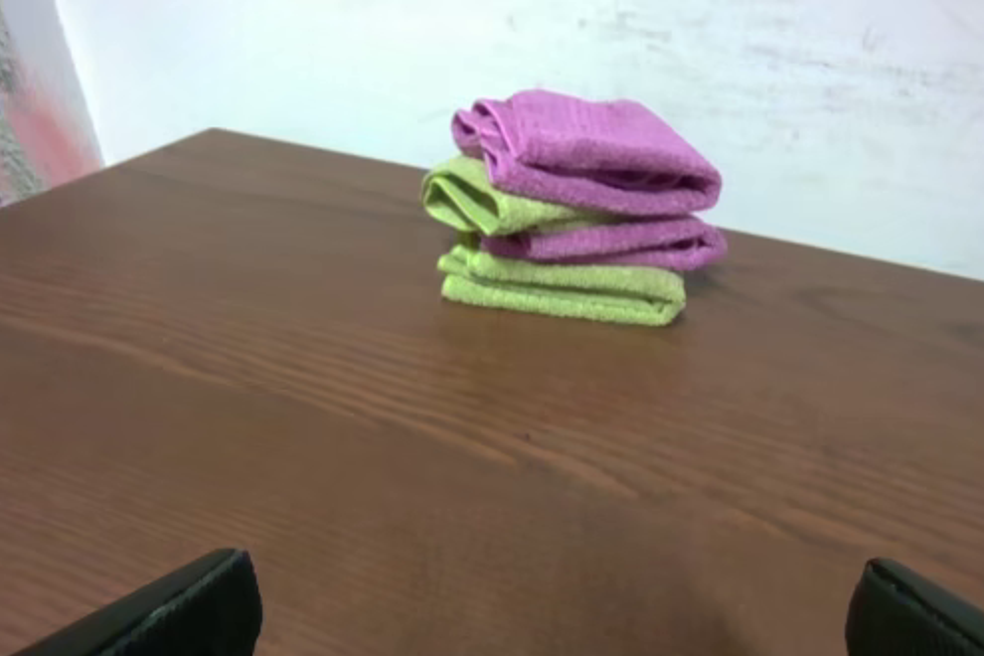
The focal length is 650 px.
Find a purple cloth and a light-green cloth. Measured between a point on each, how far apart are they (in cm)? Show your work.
Purple cloth: at (591, 156), depth ≈ 37.0 cm
Light-green cloth: at (621, 295), depth ≈ 42.7 cm
Offset across the image ≈ 7.8 cm
Depth offset = 42.7 - 37.0 = 5.7 cm
Straight-line distance = √(offset across the image² + depth offset²) = √(7.8² + 5.7²) = 9.7 cm
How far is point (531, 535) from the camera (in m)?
0.287
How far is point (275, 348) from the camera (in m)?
0.381
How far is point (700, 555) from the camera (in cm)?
28.6
